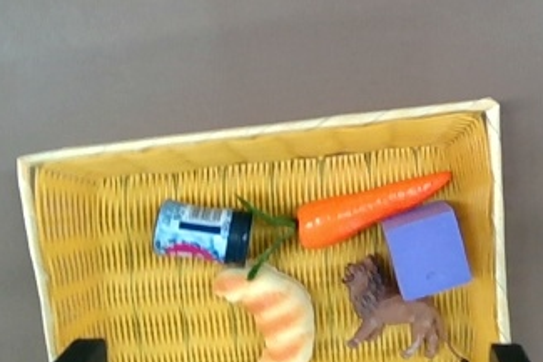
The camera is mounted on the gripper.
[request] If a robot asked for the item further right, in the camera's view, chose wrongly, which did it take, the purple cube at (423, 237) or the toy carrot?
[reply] the toy carrot
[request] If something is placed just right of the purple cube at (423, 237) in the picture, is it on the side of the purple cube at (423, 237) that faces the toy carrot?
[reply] no
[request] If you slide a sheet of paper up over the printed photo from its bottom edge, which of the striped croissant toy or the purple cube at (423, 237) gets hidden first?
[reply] the striped croissant toy
